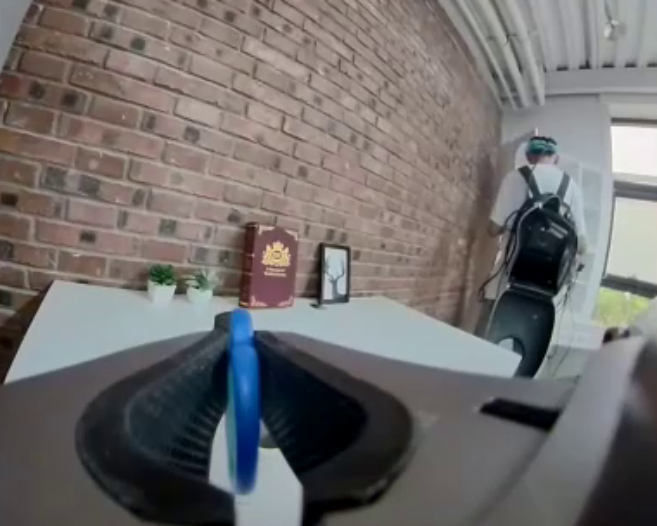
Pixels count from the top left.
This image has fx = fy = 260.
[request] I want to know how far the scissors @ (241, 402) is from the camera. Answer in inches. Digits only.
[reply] 3.7
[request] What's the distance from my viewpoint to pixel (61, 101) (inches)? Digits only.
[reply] 10.9
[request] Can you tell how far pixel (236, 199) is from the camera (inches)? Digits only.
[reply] 25.7
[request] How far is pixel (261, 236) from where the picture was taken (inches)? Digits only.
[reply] 26.8
